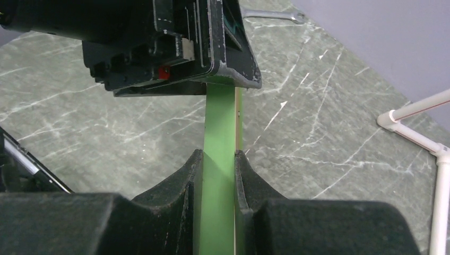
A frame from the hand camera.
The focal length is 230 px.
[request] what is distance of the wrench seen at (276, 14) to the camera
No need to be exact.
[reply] 63 cm
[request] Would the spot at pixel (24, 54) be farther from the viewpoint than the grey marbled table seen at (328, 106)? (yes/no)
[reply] no
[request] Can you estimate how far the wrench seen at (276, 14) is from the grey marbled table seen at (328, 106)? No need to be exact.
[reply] 29 cm
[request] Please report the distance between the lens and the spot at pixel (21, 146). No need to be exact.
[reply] 40 cm
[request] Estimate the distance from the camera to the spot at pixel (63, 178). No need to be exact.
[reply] 40 cm
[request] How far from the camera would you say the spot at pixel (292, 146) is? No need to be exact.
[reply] 52 cm
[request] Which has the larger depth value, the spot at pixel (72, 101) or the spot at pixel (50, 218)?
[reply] the spot at pixel (72, 101)
